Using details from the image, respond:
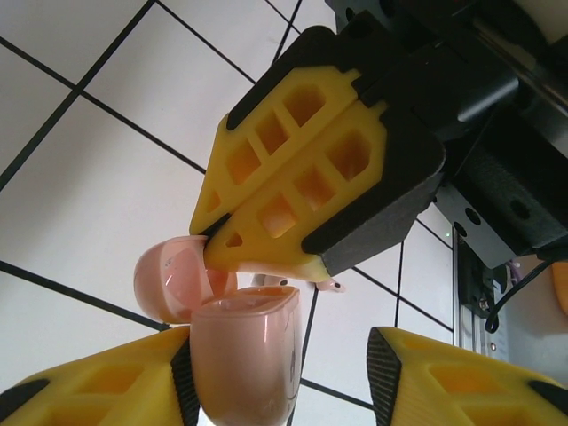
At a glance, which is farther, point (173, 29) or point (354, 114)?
point (173, 29)

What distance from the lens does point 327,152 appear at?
0.09 metres

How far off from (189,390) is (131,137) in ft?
0.55

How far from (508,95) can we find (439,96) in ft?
0.05

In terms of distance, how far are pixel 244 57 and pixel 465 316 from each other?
360 mm

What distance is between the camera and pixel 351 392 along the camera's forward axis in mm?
261

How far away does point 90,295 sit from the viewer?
172 millimetres

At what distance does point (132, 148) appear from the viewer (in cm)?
20.6

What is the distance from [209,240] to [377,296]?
0.798 feet

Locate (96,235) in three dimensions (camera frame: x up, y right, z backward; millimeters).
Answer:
(-11, -97, -181)

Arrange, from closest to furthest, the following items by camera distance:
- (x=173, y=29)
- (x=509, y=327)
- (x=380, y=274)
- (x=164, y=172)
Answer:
(x=164, y=172)
(x=173, y=29)
(x=380, y=274)
(x=509, y=327)

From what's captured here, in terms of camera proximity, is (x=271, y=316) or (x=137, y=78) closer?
(x=271, y=316)

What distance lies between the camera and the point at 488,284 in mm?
433

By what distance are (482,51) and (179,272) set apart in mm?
86

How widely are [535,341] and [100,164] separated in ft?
1.98

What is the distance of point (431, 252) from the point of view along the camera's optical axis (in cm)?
39.0

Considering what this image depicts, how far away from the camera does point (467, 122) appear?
7.6cm

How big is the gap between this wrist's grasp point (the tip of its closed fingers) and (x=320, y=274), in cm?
2.0

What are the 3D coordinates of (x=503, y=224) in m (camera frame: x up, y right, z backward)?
(-0.003, 0.066, -0.104)

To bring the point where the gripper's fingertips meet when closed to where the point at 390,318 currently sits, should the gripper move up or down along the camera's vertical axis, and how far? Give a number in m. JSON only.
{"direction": "down", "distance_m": 0.058}

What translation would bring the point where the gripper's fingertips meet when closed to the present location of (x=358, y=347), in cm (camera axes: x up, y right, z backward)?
(-7.1, 5.9, -18.4)

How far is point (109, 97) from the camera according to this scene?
0.21 meters

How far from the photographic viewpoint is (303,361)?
240 millimetres

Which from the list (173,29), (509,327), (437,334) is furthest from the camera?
(509,327)

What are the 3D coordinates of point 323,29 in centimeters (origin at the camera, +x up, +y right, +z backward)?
(4.9, 1.1, -9.2)

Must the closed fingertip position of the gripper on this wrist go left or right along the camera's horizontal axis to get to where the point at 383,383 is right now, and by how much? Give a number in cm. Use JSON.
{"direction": "right", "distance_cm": 2.2}

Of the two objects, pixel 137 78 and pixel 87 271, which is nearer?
pixel 87 271
